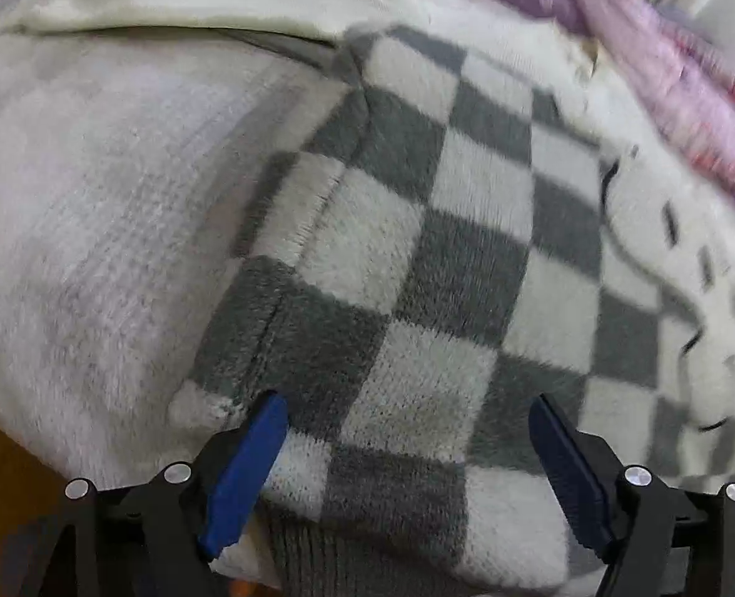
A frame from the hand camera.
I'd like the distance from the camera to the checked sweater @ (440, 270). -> Approx. 136 mm
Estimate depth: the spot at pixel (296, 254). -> Approx. 119 mm
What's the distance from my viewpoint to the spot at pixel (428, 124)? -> Approx. 153 mm
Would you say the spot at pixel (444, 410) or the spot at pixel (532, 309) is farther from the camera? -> The spot at pixel (532, 309)
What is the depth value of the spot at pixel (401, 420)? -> Approx. 119 mm
